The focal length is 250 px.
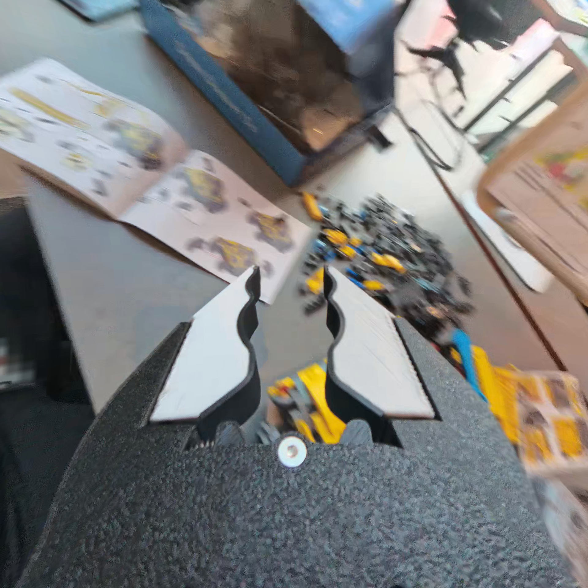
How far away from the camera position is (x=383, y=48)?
0.775 feet

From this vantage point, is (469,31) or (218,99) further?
(469,31)

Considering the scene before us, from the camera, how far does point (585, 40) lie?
3.706 ft

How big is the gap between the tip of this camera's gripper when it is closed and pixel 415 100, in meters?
0.604

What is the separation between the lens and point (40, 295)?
0.340m

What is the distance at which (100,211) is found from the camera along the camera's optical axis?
0.835 ft

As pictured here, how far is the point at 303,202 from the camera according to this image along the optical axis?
1.131ft

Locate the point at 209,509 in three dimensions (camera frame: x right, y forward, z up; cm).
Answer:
(-1.5, 4.3, -3.8)

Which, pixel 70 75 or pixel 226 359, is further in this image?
pixel 70 75

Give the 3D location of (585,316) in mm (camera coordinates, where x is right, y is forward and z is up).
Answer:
(562, 475, -43)

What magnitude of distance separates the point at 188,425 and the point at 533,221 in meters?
0.499

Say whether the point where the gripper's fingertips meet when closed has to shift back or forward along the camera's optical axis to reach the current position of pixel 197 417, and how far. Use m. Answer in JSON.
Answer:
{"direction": "back", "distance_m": 0.091}

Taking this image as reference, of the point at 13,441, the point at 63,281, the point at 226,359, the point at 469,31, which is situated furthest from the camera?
the point at 469,31

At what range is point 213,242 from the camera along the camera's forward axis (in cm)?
27.9

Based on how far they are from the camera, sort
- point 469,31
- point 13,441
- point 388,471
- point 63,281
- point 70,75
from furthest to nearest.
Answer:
point 469,31, point 70,75, point 13,441, point 63,281, point 388,471

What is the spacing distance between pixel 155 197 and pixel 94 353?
0.168m

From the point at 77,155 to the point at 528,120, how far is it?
2.275 meters

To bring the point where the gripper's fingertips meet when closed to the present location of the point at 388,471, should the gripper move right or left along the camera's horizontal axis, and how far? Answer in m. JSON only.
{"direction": "right", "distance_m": 0.019}

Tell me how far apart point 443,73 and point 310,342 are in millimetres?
2672

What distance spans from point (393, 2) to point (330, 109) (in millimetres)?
131

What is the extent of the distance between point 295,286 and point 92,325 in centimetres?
20.2

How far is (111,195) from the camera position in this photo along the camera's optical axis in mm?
249

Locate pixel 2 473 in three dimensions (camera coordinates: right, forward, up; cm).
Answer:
(-28.3, 24.0, -17.5)

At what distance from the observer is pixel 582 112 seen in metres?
0.300

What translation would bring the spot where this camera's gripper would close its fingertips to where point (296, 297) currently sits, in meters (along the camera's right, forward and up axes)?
(0.004, 0.143, -0.019)

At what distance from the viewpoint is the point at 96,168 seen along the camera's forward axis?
0.805 feet
